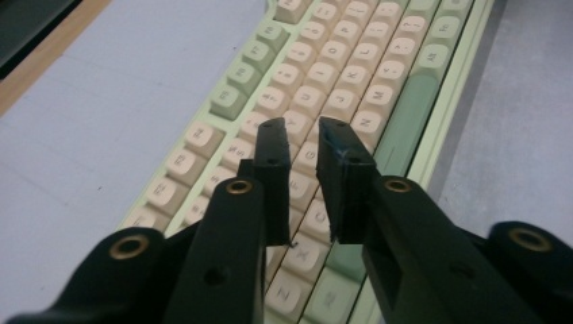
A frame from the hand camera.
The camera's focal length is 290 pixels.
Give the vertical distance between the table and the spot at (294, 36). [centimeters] It's 3.0 centimeters up.
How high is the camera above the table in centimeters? The camera is at 16.5 centimeters.
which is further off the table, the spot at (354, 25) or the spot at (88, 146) The spot at (354, 25) is higher.
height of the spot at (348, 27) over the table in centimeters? Its height is 3.1 centimeters.
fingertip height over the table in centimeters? I'd estimate 7.2 centimeters.
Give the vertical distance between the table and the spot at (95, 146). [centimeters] Its height is 0.0 centimeters.
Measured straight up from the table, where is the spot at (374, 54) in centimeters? It's 3.0 centimeters up.
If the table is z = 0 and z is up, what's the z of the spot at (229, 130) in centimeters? Its height is 2.9 centimeters.
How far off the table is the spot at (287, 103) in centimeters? Its height is 3.0 centimeters.
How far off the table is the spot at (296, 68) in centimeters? Its height is 3.4 centimeters.
